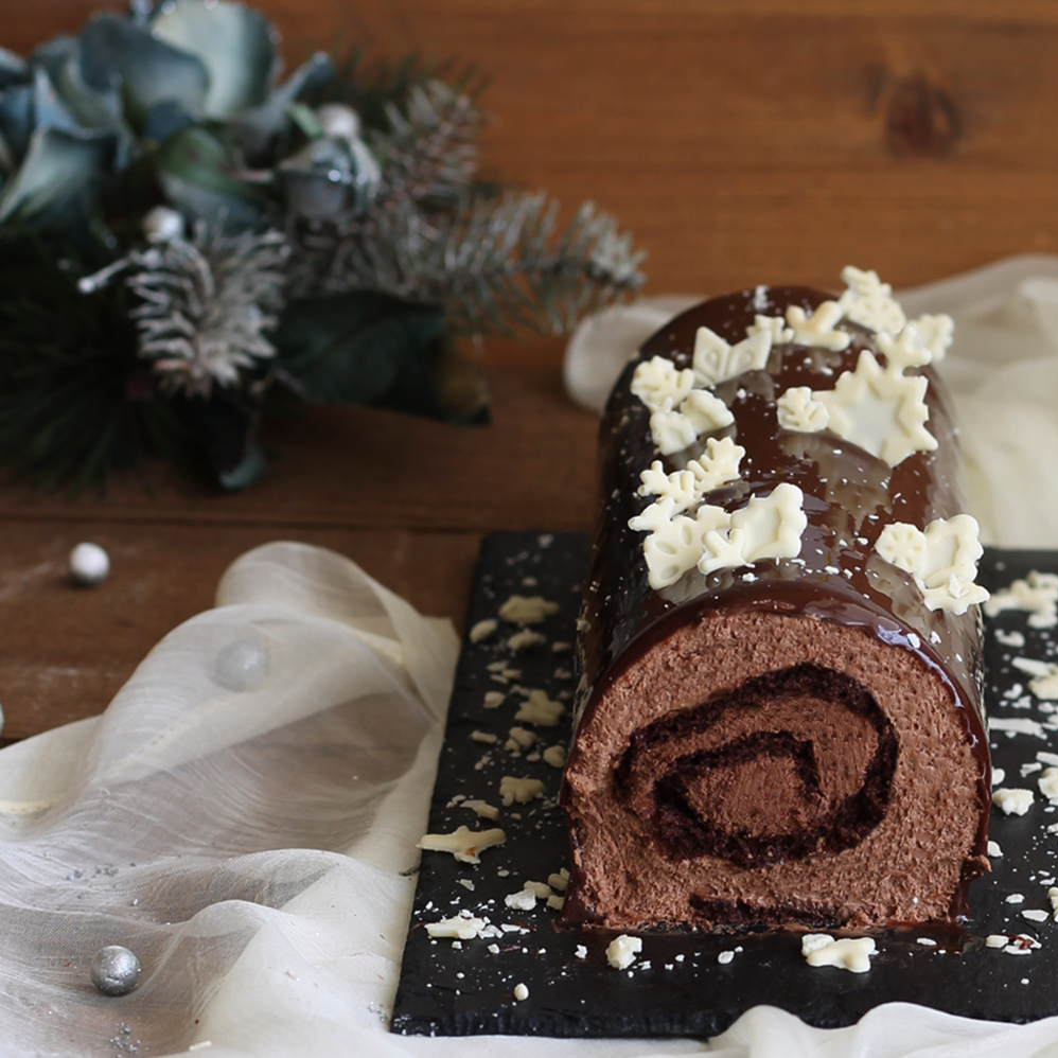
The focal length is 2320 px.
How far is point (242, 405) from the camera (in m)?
0.687
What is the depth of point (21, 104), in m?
0.665
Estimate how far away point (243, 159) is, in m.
0.682
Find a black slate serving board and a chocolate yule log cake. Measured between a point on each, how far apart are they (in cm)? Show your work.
Black slate serving board: pixel (768, 959), depth ~ 51.1 cm
Chocolate yule log cake: pixel (780, 630), depth ~ 49.9 cm
Offset in the image plane ~ 7.3 cm
Depth offset = 51.1 - 49.9 = 1.2 cm
Total distance = sqrt(offset in the image plane**2 + depth offset**2) = sqrt(7.3**2 + 1.2**2) = 7.4 cm
